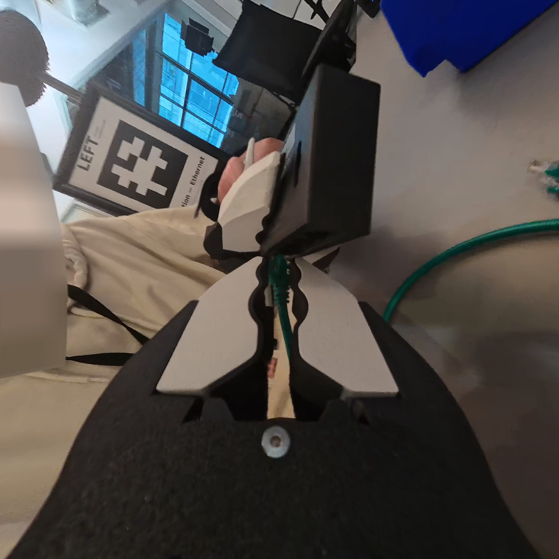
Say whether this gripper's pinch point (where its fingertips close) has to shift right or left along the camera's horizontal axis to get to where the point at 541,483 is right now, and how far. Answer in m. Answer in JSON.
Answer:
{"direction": "right", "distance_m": 0.109}

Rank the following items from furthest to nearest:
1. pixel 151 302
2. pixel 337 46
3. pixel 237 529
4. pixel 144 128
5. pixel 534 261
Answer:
1. pixel 337 46
2. pixel 144 128
3. pixel 151 302
4. pixel 534 261
5. pixel 237 529

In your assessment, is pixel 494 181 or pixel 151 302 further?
pixel 151 302

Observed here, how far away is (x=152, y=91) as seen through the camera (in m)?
3.958

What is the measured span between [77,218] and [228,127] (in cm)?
287.3

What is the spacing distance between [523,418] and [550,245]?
8.7 cm

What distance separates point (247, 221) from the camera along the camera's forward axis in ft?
0.416

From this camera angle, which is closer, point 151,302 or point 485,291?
point 485,291

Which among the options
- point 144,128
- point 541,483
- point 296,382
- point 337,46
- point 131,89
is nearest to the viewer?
point 296,382

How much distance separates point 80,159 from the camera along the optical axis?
1.669ft

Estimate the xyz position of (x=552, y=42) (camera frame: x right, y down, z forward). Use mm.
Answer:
(183, -159, 157)

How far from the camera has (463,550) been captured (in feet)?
0.121

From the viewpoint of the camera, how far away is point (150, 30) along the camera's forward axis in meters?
3.446

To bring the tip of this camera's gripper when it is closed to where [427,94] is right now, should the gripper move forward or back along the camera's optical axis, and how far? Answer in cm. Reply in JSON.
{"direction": "forward", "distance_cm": 10.9}

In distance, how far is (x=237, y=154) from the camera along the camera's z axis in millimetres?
219

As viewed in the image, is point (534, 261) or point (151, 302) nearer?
point (534, 261)

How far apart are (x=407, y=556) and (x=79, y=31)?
13.897ft

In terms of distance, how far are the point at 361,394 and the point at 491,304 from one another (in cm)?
12.5

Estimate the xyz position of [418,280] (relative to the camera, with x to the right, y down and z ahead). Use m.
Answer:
(0.107, 0.001, 0.181)

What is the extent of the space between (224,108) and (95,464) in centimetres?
535.1

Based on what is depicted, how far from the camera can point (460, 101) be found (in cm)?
21.0

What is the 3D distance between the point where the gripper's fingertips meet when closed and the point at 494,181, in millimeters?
157

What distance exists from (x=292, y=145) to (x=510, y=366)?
150 mm

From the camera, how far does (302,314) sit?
9.7 cm

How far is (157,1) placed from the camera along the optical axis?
320.6 cm

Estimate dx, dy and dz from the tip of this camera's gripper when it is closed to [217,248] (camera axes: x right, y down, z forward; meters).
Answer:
(-0.045, -0.013, 0.030)

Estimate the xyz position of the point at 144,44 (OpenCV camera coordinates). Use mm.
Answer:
(-1976, -3438, 3434)
